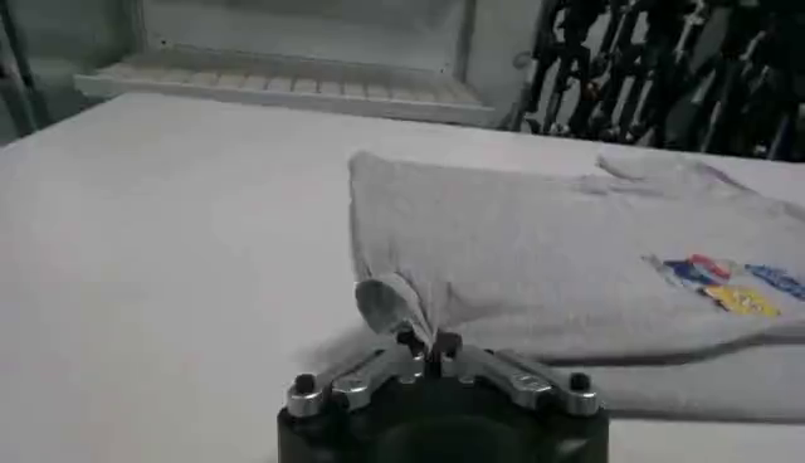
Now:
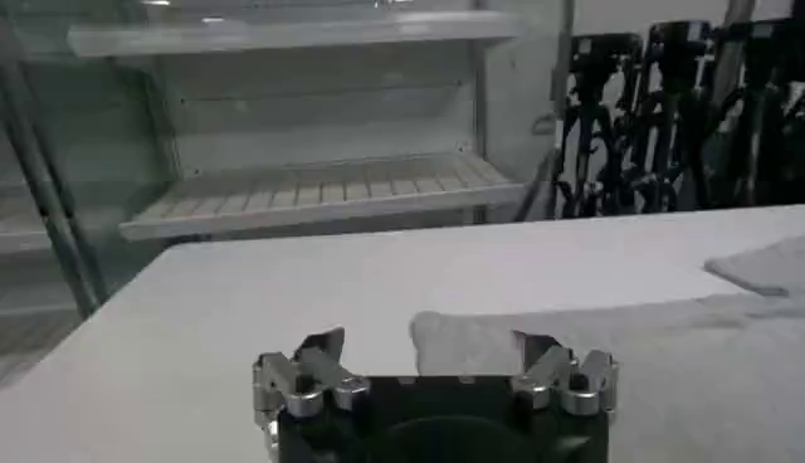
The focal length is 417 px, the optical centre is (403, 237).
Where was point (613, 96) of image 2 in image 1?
[596, 39]
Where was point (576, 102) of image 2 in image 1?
[561, 38]
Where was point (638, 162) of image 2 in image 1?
[606, 112]
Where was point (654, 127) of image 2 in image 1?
[630, 77]
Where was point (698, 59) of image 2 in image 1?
[686, 19]
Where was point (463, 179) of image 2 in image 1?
[438, 95]
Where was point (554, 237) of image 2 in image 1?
[507, 143]
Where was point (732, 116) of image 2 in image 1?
[703, 85]
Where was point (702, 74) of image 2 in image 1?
[686, 37]
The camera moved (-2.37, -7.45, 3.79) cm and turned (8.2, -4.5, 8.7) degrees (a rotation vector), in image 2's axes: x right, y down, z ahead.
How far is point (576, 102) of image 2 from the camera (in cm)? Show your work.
In image 1: (561, 38)
Lens distortion: small
Corrected for the turn = (561, 38) rotated by (-8.2, 4.5, -8.7) degrees = (562, 79)
Disparity in y = 79 − 102 = -23 px
Pixels from centre = 79 − 237 = -158 px
Depth = (focal length × move down − pixels from centre × move ahead) ÷ disparity = (417 × (-7.45) − (-158) × 3.79) ÷ (-23) = (-3106.65 − (-598.82)) ÷ (-23) = -2507.83 ÷ (-23) = 109.0 cm
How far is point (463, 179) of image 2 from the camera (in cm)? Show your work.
In image 1: (438, 95)
Lens distortion: small
Corrected for the turn = (438, 95) rotated by (-8.2, 4.5, -8.7) degrees = (452, 152)
Disparity in y = 152 − 179 = -27 px
Pixels from centre = 152 − 237 = -85 px
Depth = (focal length × move down − pixels from centre × move ahead) ÷ disparity = (417 × (-7.45) − (-85) × 3.79) ÷ (-27) = (-3106.65 − (-322.15)) ÷ (-27) = -2784.5 ÷ (-27) = 103.1 cm
